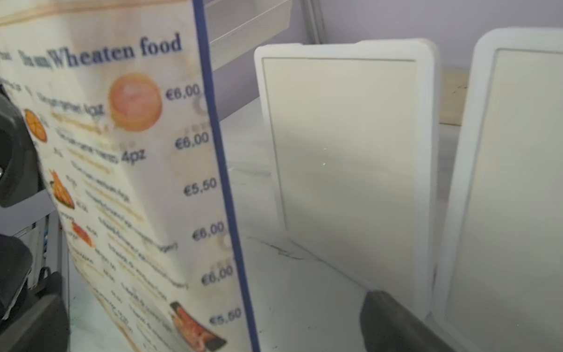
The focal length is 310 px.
[request] From where this photo was taken, how far away is the spot at [385, 265] in mm? A rough figure will do. Just the number.
[reply] 316
[request] Which is closest to the camera between the spot at [289, 68] and the spot at [145, 80]?
[reply] spot at [145, 80]
[request] Quick sanity check: the spot at [480, 172] more than 120 mm out from the camera? True or false?
[reply] true
[request] how far the spot at [145, 80] from the spot at [446, 228]
In mm, please. A rough figure will do. Just the number.
[reply] 238
[request] From where the camera sits, does the spot at [446, 228] lie nearer than the spot at [348, 27]? True or false?
[reply] true
[request] please estimate depth for the spot at [34, 343]
In mm, please. A rough figure will do. Just the number.
[reply] 74
[request] From the spot at [480, 172], how far is the spot at [348, 27] in mm? A rough figure will do. Just the number.
[reply] 634
